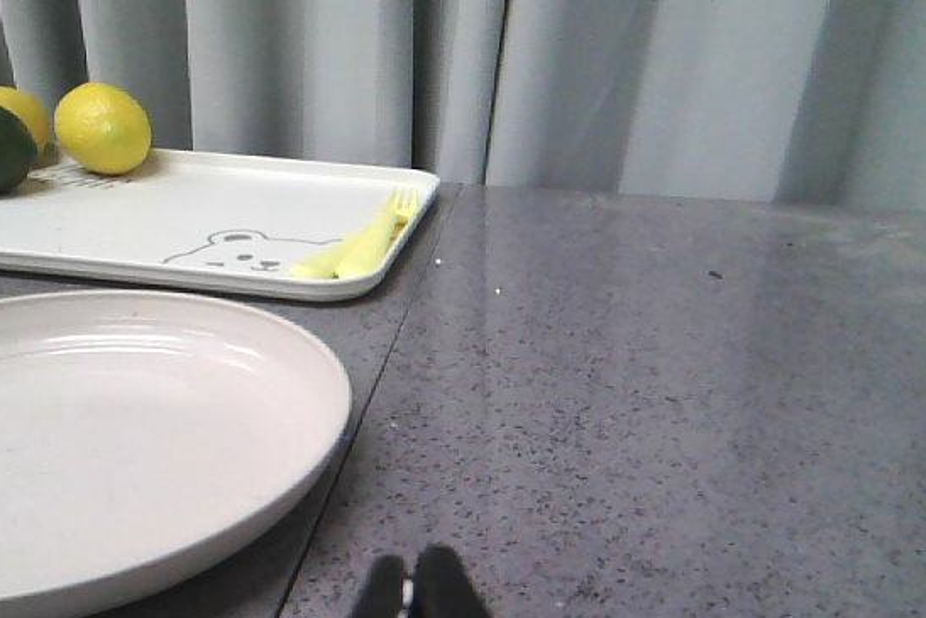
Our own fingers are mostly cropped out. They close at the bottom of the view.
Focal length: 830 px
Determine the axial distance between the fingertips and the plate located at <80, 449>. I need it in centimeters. 16 cm
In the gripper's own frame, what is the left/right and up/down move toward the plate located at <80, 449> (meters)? left 0.12 m and down 0.05 m
